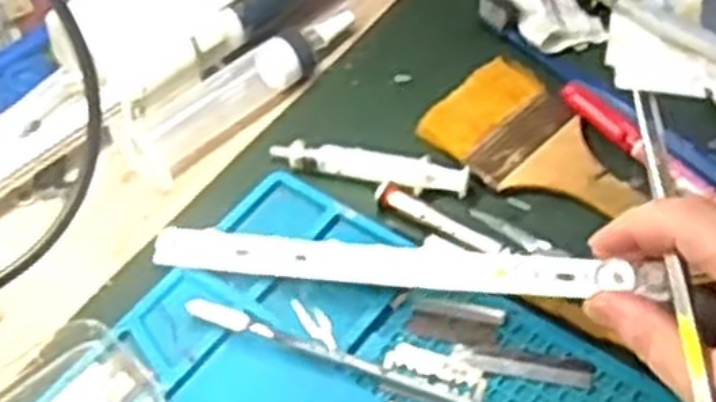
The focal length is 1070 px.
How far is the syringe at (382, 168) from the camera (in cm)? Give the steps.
Edge pixels: (269, 154), (470, 181)
Physical span ≈ 9.5 cm
Apparent span = √((470 − 269)² + (181 − 154)²) = 203 px
Depth = focal length × physical span ÷ apparent span = 1070 × 9.5 ÷ 203 = 50.1 cm
